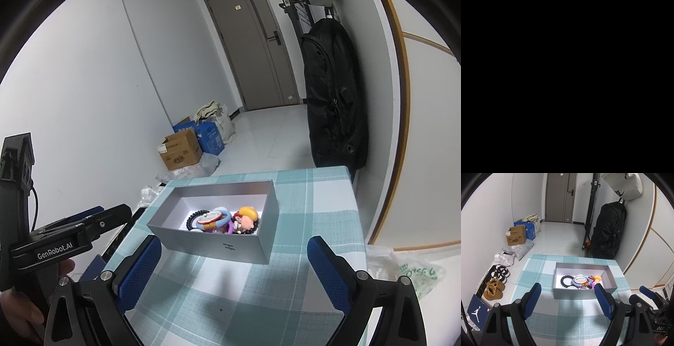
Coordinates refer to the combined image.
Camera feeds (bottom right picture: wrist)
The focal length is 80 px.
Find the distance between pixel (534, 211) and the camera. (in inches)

Approx. 61.8 inches

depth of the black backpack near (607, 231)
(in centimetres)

Approx. 41.9 centimetres

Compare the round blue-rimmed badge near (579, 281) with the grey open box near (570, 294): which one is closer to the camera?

The grey open box

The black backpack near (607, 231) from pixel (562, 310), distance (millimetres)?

Approx. 461 millimetres

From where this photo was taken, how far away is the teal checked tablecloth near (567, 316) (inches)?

Approx. 7.4 inches

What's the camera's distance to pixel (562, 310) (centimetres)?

Approx. 20.1 centimetres

